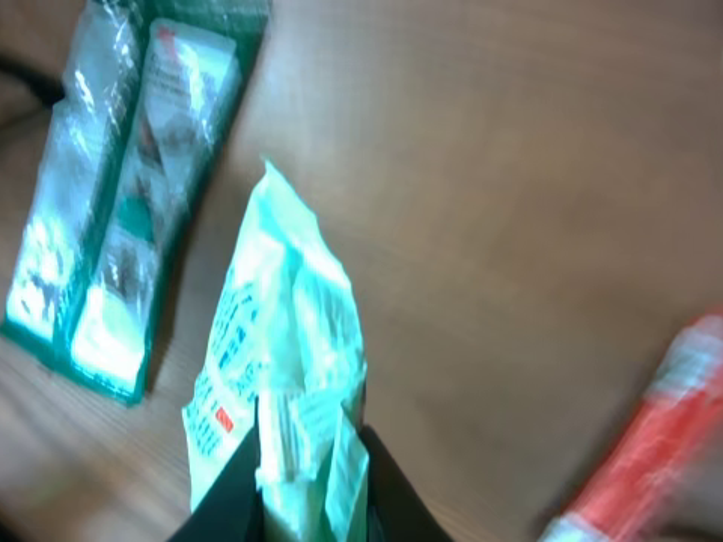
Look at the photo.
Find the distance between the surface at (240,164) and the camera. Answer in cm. 31.2 cm
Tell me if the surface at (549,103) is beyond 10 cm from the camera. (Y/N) Y
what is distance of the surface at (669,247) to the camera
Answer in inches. 9.9 in
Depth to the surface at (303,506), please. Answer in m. 0.071 m
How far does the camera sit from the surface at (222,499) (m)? 0.063 m
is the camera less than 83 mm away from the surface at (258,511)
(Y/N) Y
